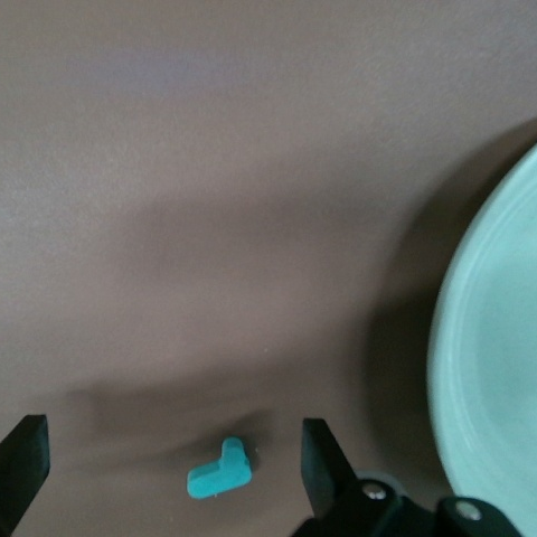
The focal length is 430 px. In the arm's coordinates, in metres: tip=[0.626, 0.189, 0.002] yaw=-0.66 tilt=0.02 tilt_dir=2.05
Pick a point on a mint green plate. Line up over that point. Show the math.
Mint green plate: at (497, 336)
Where the gripper would land: (179, 422)
Error right in the image ≈ 0.118 m
Error up in the image ≈ 0.034 m
Image right, in the arm's axes = (cos(yaw), sin(yaw)) = (cos(-0.66), sin(-0.66)) = (0.790, -0.613)
Image up, in the arm's axes = (-sin(yaw), cos(yaw)) = (0.613, 0.790)
Move = error right * image right + error up * image up = 0.118 * (0.790, -0.613) + 0.034 * (0.613, 0.790) = (0.114, -0.045) m
New position = tip + move = (0.626, 0.189) + (0.114, -0.045) = (0.740, 0.144) m
Length of the move = sqrt(0.114^2 + (-0.045)^2) = 0.123 m
Lined up before moving (within 0.02 m)? 0.123 >= 0.02, so no
